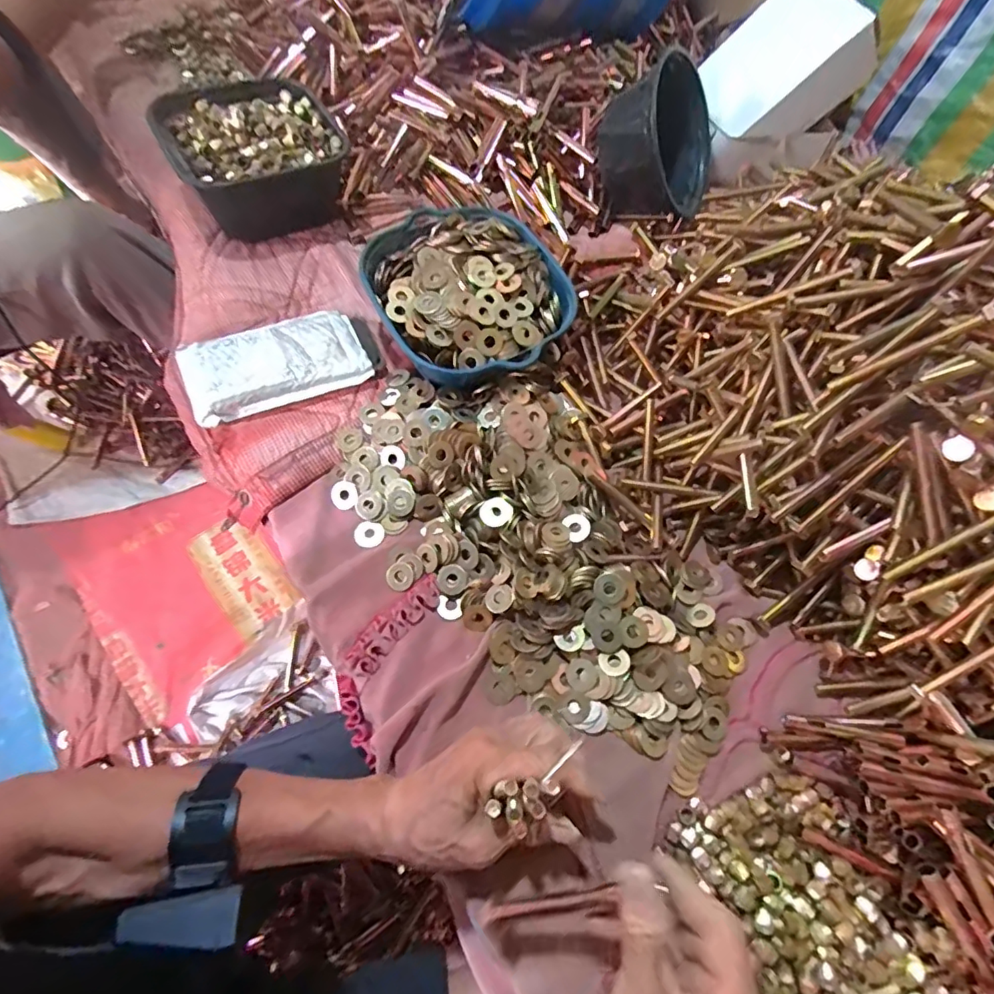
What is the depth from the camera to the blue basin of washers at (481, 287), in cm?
53.0
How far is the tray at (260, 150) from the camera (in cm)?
57.9
